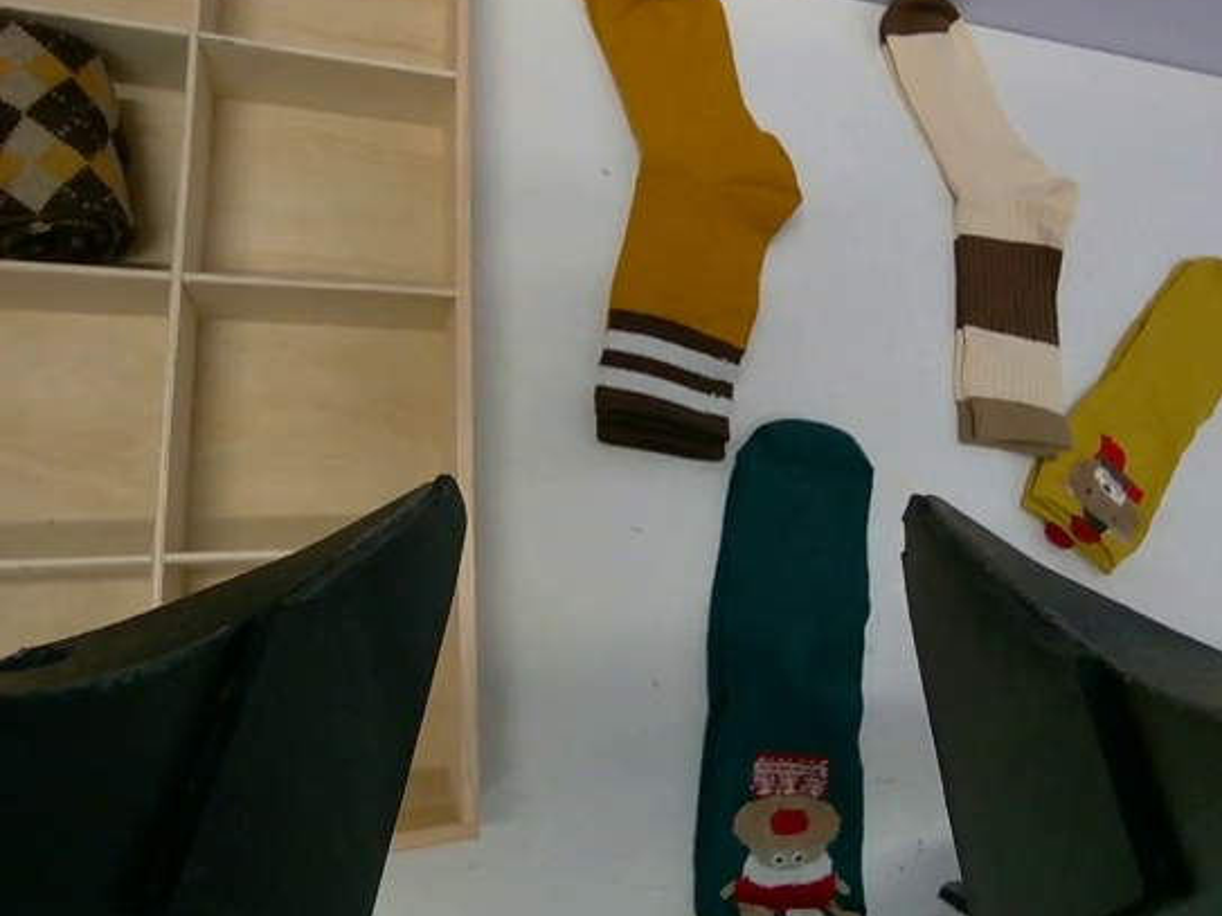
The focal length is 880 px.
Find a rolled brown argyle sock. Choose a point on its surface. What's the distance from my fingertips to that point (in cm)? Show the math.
Where the fingertips would meet: at (681, 509), depth ≈ 14.9 cm
Rolled brown argyle sock: at (57, 138), depth ≈ 32.2 cm
Ahead = object depth - fingertip depth = 32.2 - 14.9 = 17.3 cm
Right of the fingertips ≈ -23.8 cm
Down from the fingertips ≈ -11.6 cm
Distance = sqrt(ahead^2 + right^2 + down^2) = sqrt(17.3^2 + (-23.8)^2 + (-11.6)^2) = 31.6 cm
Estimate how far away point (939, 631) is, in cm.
12.7
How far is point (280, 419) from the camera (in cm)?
38.6
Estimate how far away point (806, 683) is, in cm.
44.8
